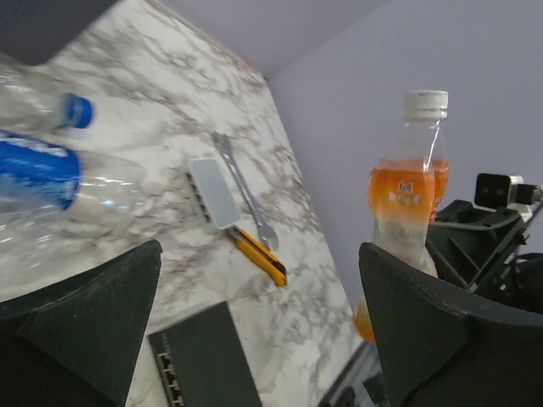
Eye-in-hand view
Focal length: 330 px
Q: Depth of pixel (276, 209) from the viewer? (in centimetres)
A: 65.0cm
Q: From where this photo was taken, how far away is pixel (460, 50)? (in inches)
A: 28.3in
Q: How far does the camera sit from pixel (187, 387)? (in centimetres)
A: 30.1cm
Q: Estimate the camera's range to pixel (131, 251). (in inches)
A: 5.0in
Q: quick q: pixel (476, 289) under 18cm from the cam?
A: nope
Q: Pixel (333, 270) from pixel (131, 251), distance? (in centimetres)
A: 69.5cm
